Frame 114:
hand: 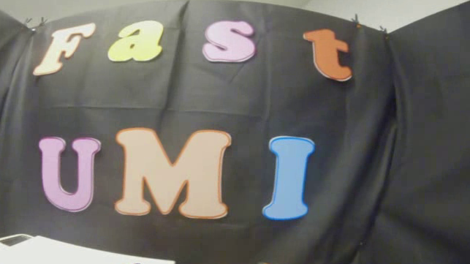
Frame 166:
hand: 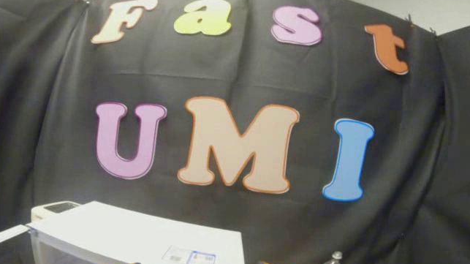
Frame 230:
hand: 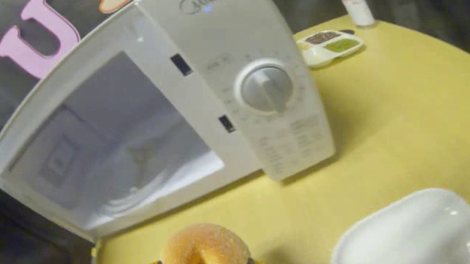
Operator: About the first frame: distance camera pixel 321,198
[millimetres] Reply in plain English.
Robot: Pixel 321,198 has a depth from the camera of 734mm.
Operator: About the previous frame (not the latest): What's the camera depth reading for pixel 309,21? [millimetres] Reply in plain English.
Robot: The camera is separated from pixel 309,21 by 821mm.
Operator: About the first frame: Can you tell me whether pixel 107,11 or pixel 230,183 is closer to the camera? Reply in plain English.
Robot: In the depth comparison of pixel 107,11 and pixel 230,183, the closer one is pixel 230,183.
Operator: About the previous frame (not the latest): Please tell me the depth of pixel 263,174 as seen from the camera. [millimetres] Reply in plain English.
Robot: The distance between the lens and pixel 263,174 is 732mm.
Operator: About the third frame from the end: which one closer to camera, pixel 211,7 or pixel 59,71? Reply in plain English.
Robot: Of pixel 211,7 and pixel 59,71, the lower depth value goes to pixel 59,71.
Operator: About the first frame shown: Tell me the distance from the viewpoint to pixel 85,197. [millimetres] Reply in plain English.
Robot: Along the camera's viewing axis, pixel 85,197 is 655mm out.
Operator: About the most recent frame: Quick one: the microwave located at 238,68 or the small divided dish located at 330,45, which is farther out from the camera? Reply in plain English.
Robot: Looking at the small divided dish located at 330,45 and the microwave located at 238,68, the one further back is the small divided dish.
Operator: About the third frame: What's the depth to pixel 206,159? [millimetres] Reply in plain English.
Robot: Pixel 206,159 has a depth from the camera of 285mm.
